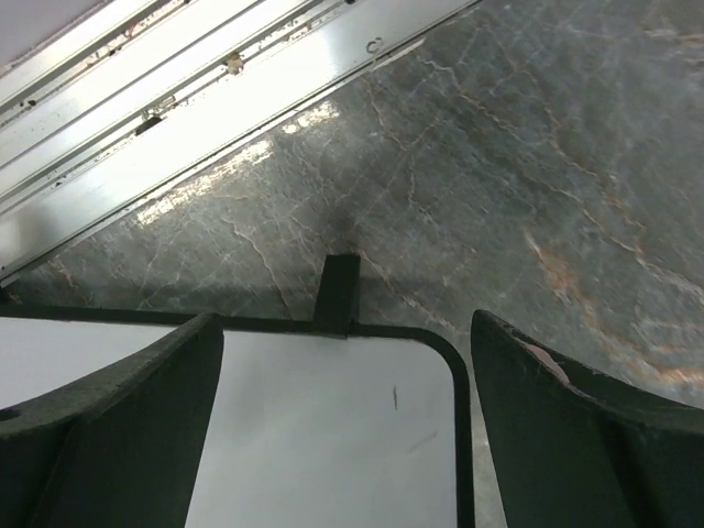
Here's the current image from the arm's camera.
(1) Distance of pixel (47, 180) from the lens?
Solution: about 7.6 inches
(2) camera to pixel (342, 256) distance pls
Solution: about 7.1 inches
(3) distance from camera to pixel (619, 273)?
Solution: about 7.6 inches
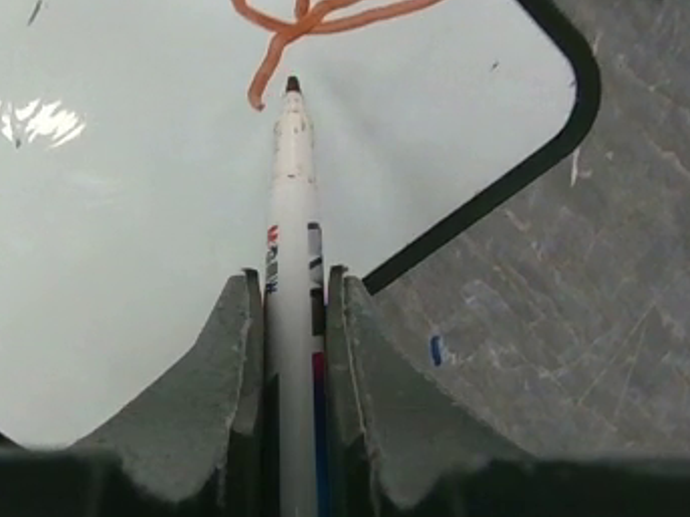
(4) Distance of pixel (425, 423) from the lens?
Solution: about 3.3 inches
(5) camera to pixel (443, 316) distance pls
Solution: about 14.6 inches
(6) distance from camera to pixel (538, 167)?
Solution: about 8.0 inches
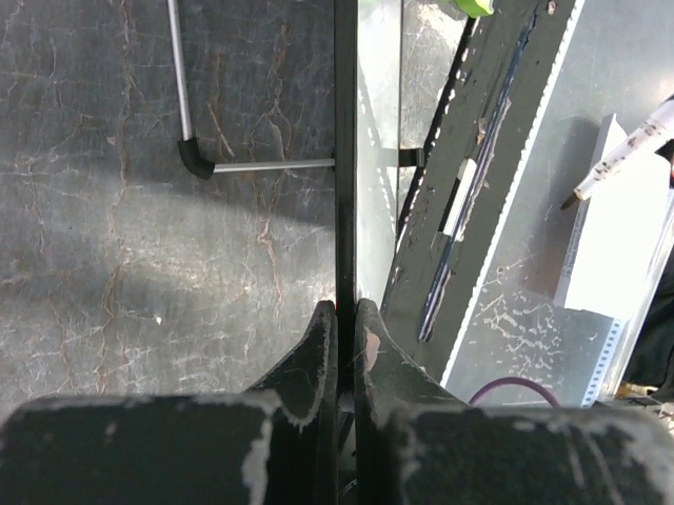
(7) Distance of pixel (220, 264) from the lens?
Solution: about 11.4 inches
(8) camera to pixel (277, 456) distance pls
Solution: about 1.6 inches
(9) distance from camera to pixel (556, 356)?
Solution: about 22.5 inches
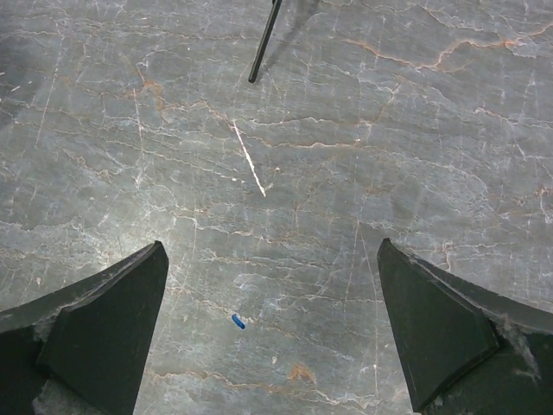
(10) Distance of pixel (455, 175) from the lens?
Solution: about 11.5 inches
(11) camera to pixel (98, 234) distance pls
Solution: about 11.5 inches
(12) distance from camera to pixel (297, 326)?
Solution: about 10.8 inches
